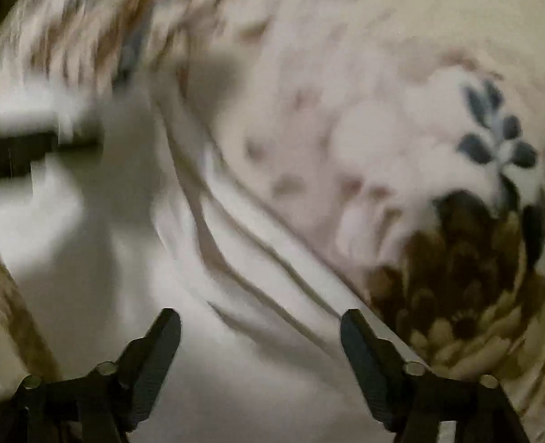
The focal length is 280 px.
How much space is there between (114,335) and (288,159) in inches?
9.22

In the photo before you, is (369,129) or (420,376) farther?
(369,129)

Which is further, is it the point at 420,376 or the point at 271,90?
the point at 271,90

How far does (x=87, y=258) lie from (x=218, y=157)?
17.4 centimetres

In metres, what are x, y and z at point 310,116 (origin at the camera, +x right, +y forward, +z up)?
(0.030, 0.201, 0.080)

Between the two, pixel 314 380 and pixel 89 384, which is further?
pixel 314 380

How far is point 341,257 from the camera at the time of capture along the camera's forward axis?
0.193m

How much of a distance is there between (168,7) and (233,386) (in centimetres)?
40.0

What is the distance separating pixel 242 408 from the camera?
0.206m

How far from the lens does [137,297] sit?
231 millimetres

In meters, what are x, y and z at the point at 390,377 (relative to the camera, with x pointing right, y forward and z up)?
(0.038, 0.073, -0.049)

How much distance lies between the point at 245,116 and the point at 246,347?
186 millimetres

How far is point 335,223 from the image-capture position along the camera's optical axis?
0.194m

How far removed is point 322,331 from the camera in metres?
0.192

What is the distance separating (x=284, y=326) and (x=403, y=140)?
16.6 centimetres

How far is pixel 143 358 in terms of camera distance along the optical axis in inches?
3.10

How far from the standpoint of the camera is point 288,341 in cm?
19.9

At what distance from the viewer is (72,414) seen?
5.5 cm

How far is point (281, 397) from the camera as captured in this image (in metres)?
0.198

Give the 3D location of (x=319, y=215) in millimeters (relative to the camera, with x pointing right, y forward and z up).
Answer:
(34, 197, 4)

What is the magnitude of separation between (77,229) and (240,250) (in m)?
0.188
